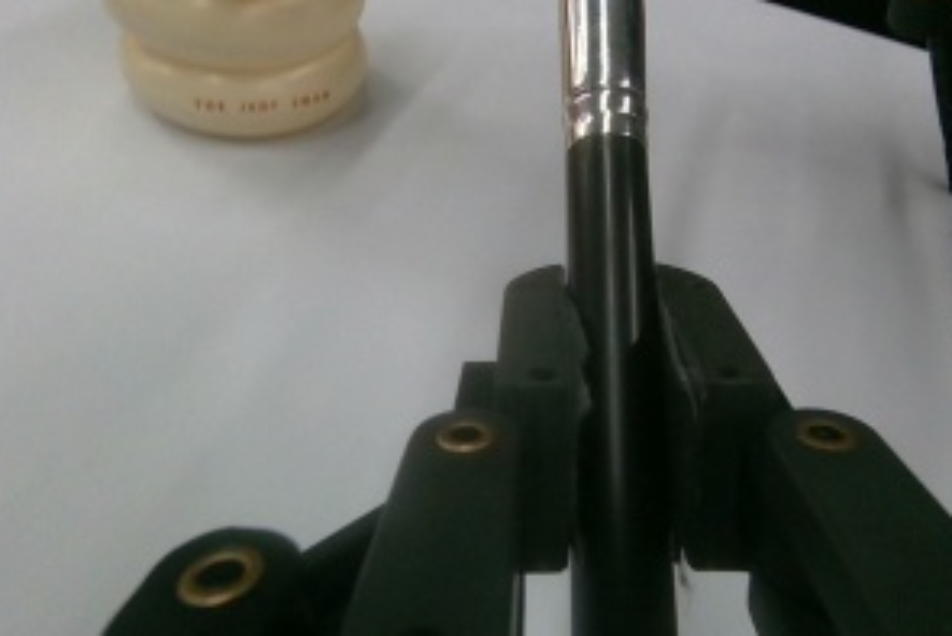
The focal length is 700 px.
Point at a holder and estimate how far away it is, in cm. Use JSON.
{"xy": [233, 4], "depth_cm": 25.4}
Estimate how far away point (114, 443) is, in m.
0.195
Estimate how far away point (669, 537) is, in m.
0.074
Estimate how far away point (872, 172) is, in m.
0.360
